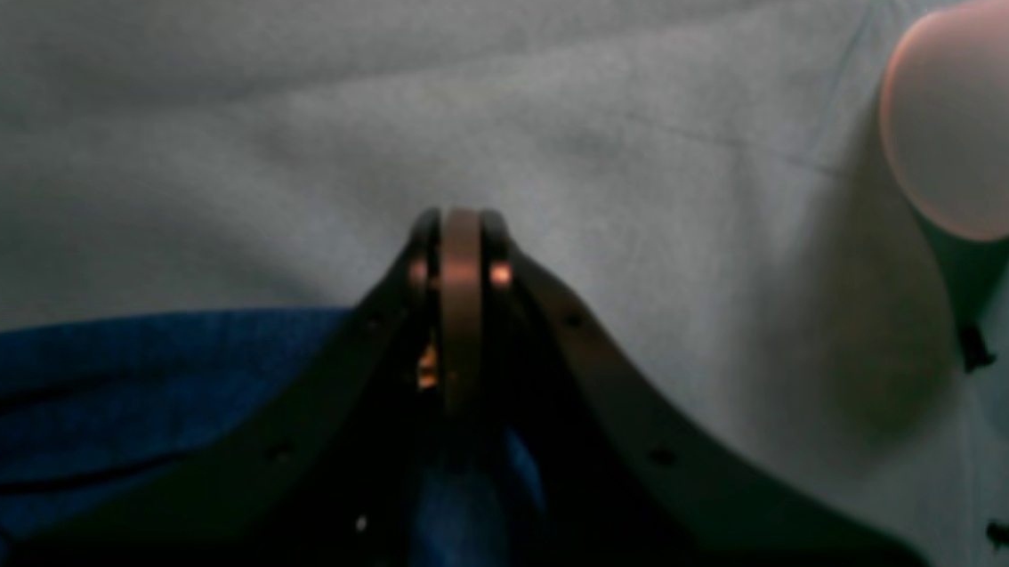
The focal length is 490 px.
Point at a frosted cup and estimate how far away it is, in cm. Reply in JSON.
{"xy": [959, 106], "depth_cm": 14.5}
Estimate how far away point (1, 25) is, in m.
0.134
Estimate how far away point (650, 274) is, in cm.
15.5
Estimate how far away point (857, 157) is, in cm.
16.6
